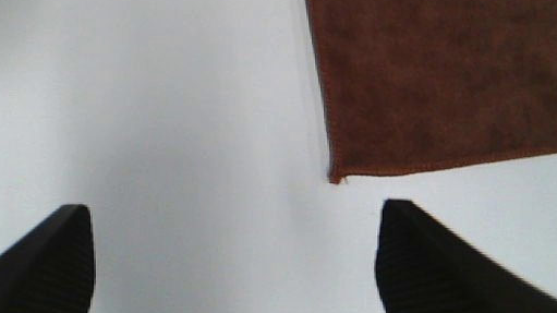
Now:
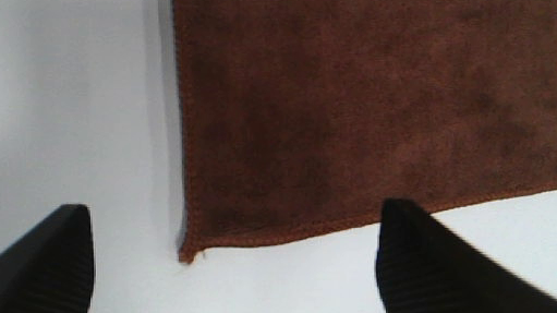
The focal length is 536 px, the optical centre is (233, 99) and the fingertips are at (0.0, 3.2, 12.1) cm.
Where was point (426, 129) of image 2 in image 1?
[499, 97]
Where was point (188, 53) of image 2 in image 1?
[322, 49]
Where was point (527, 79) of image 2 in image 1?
out of view
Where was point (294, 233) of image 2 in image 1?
[410, 168]
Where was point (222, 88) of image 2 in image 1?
[347, 70]
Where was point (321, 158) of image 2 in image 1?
[422, 117]
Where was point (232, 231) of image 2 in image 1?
[365, 165]
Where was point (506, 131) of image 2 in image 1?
out of view
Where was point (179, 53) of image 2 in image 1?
[316, 49]
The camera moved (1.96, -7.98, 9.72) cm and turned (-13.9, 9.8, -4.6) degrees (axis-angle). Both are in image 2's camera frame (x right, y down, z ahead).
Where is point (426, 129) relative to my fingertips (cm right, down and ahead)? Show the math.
Same point in image 1: (499, 97)
Lens distortion: small
Without the rotation = (499, 97) rotated by (13.9, -9.8, 4.6) degrees = (402, -14)
Parallax in y = -14 - 129 = -143 px
Pixels from centre = -14 - 99 = -113 px
Depth = (focal length · move down - pixels from centre · move ahead) / parallax = (536 · (-7.98) - (-113) · 9.72) / (-143) = (-4277.28 - (-1098.36)) / (-143) = -3178.92 / (-143) = 22.2 cm
Right of the camera = (x - centre x) · depth / focal length = (426 - 233) · 22.2 / 536 = 8.0 cm
Down from the camera = (y - centre y) · depth / focal length = (129 - 99) · 22.2 / 536 = 1.2 cm
From the fingertips = (right, down, depth) - fingertips = (8.0, 1.2, 22.2) - (0.0, 3.2, 12.1) = (8.0, -2.0, 10.1) cm
Would the fingertips close on that exact spot? no
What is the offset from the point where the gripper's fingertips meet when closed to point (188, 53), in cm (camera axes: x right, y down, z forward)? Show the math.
Same point in image 1: (322, 49)
Lens distortion: small
Without the rotation = (322, 49) rotated by (13.9, -9.8, 4.6) degrees = (241, -82)
Parallax in y = -82 - 53 = -135 px
Pixels from centre = -82 - 99 = -181 px
Depth = (focal length · move down - pixels from centre · move ahead) / parallax = (536 · (-7.98) - (-181) · 9.72) / (-135) = (-4277.28 - (-1759.32)) / (-135) = -2517.96 / (-135) = 18.7 cm
Right of the camera = (x - centre x) · depth / focal length = (188 - 233) · 18.7 / 536 = -1.6 cm
Down from the camera = (y - centre y) · depth / focal length = (53 - 99) · 18.7 / 536 = -1.6 cm
From the fingertips = (right, down, depth) - fingertips = (-1.6, -1.6, 18.7) - (0.0, 3.2, 12.1) = (-1.6, -4.8, 6.6) cm
Would the fingertips close on that exact spot? no
